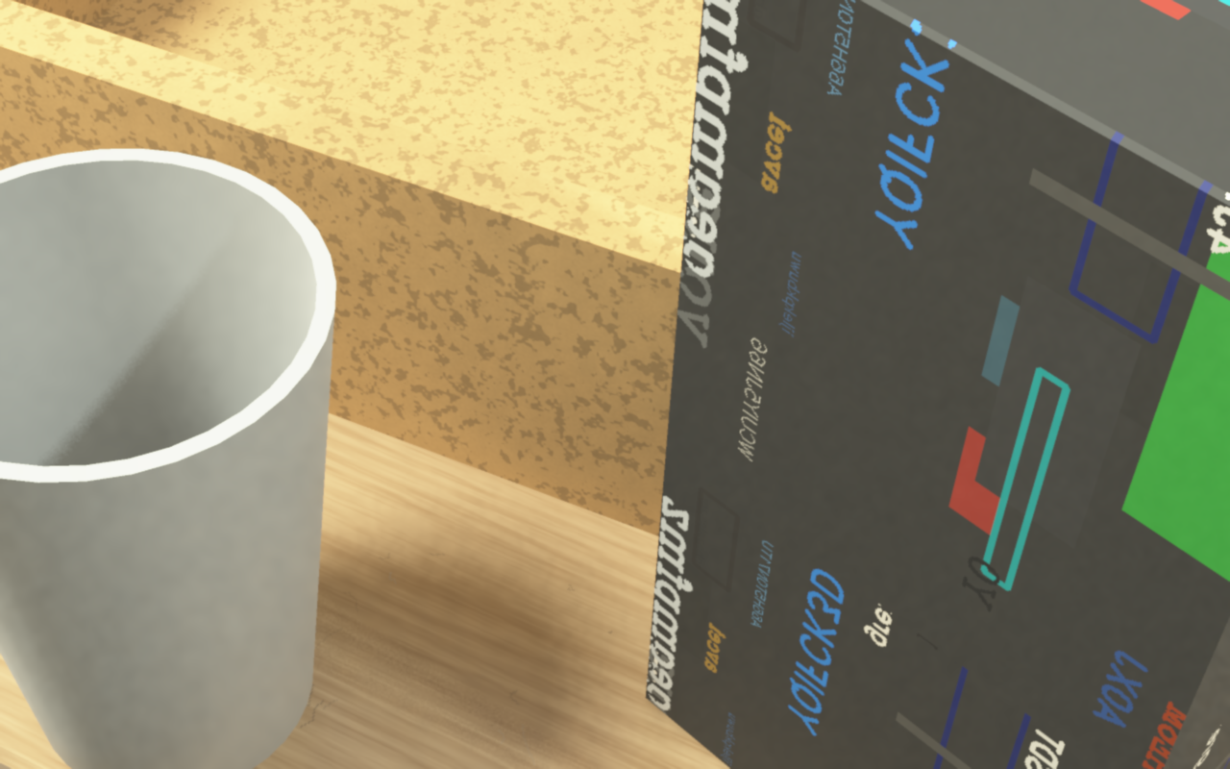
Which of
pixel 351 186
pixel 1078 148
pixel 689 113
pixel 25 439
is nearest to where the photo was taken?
pixel 1078 148

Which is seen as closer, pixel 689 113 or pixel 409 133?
pixel 409 133

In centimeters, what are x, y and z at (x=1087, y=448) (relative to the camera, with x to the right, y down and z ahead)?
(6.1, 0.8, 24.7)

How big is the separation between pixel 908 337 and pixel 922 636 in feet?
0.186

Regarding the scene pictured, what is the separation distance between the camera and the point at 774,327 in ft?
0.925

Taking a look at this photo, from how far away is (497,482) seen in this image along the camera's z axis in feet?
1.348

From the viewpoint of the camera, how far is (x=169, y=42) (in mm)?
510

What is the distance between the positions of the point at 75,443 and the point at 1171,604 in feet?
0.668

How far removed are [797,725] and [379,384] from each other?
0.409 ft

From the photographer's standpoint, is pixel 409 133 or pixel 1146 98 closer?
pixel 1146 98

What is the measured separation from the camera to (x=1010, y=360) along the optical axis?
0.817ft

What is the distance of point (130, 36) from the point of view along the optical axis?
0.511 m

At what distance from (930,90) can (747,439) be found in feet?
0.271

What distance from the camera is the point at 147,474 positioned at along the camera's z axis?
0.909 ft

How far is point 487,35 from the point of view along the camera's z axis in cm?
51.7

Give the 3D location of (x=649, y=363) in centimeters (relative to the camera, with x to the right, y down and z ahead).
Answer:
(0.7, -0.4, 36.8)

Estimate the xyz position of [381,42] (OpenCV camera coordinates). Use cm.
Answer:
(-6.2, -9.1, 51.3)

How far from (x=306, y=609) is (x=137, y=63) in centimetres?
12.0

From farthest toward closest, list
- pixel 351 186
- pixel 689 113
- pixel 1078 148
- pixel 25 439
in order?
pixel 689 113 > pixel 351 186 > pixel 25 439 > pixel 1078 148

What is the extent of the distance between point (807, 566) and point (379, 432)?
0.140 meters

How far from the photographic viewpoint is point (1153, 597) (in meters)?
0.252

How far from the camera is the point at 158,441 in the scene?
364mm
